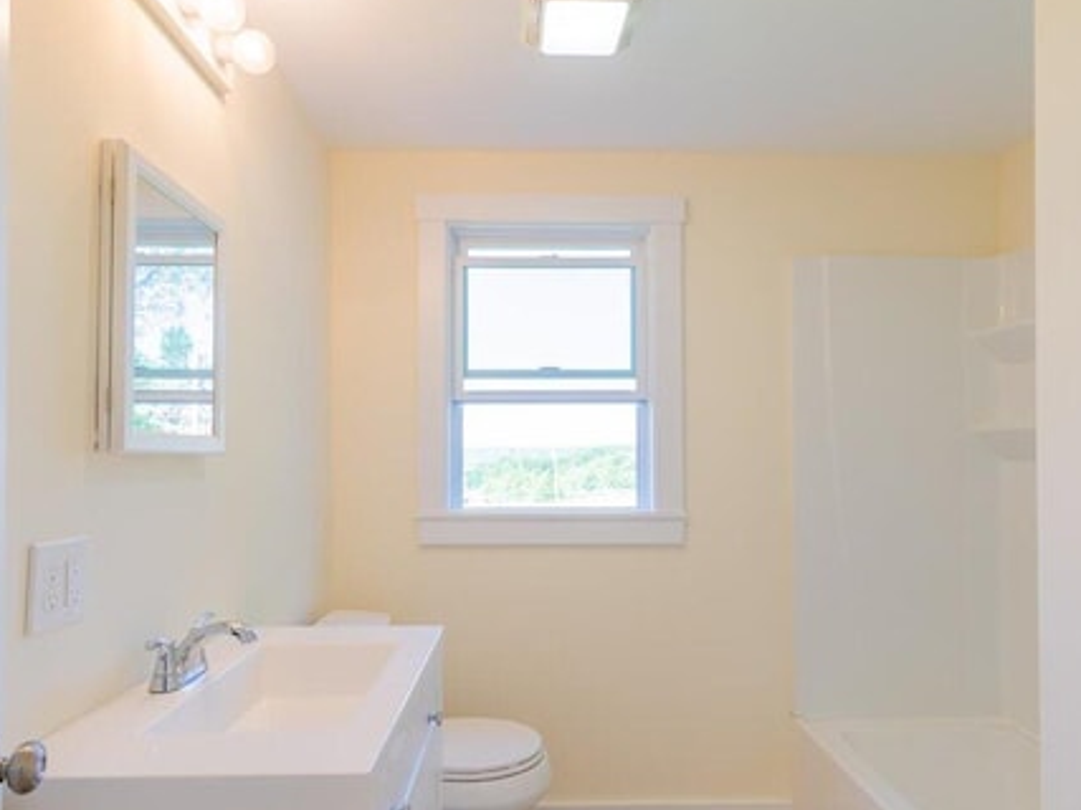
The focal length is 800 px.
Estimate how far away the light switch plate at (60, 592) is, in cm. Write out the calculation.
Edges: (56, 540), (53, 629)
True size ≈ 12.5 cm
Apparent size = √((56 − 53)² + (629 − 540)²) = 89 px
Depth = focal length × true size / apparent size = 800 × 12.5 / 89 = 112.4 cm
